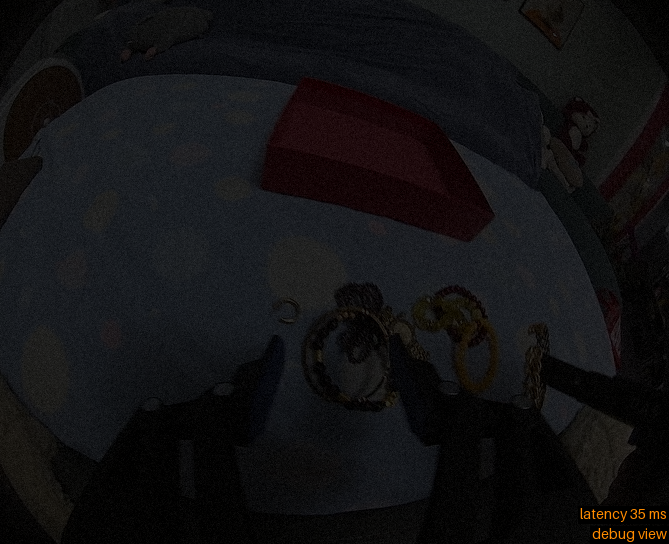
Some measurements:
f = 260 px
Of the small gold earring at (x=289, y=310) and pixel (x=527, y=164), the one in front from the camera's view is the small gold earring at (x=289, y=310).
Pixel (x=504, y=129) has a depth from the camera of 970 mm.
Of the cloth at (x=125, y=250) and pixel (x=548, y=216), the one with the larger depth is pixel (x=548, y=216).
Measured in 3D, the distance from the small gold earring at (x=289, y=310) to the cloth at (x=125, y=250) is 135 mm.
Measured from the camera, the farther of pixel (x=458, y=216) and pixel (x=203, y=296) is pixel (x=458, y=216).
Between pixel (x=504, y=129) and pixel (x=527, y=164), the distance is 221 mm.
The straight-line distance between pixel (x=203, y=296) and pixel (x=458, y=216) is 240 mm.
